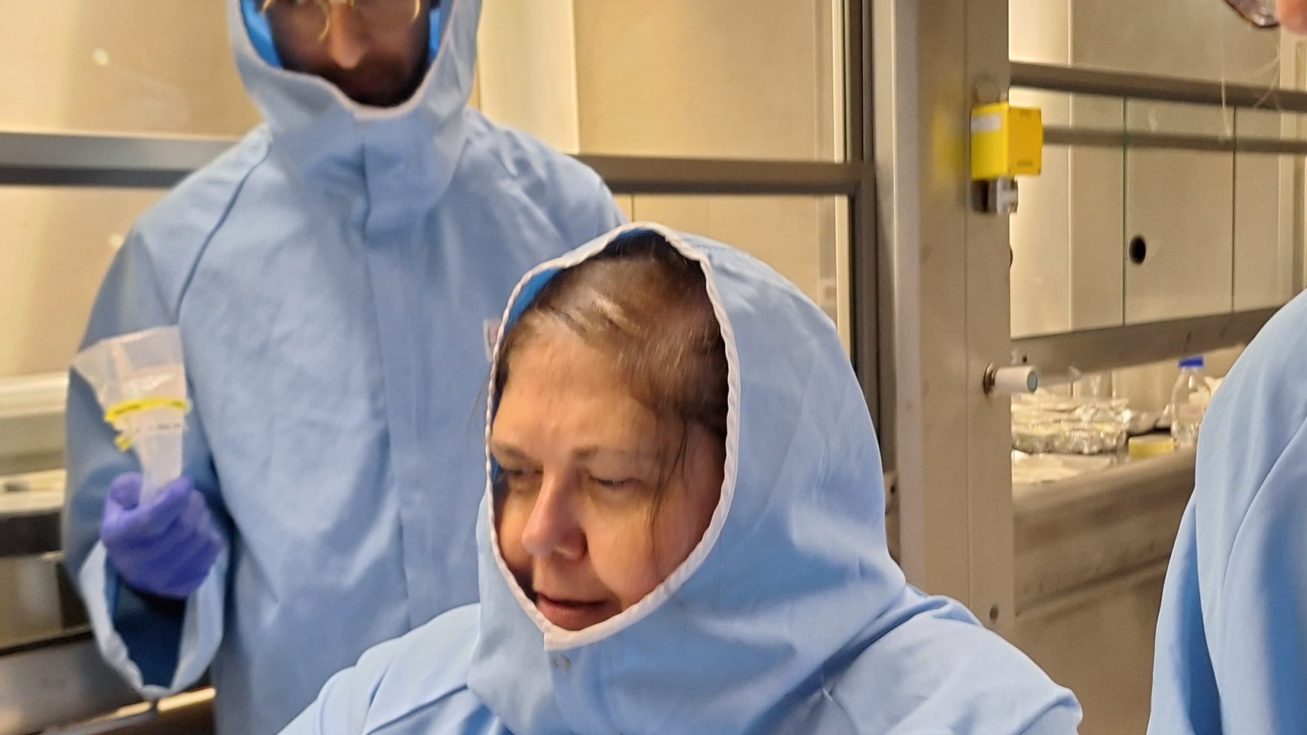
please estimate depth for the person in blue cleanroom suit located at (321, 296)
1.53 metres
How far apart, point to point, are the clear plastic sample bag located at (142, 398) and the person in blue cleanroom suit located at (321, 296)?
0.17 metres
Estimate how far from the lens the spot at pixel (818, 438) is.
1.04 metres
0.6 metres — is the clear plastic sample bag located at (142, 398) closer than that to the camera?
no
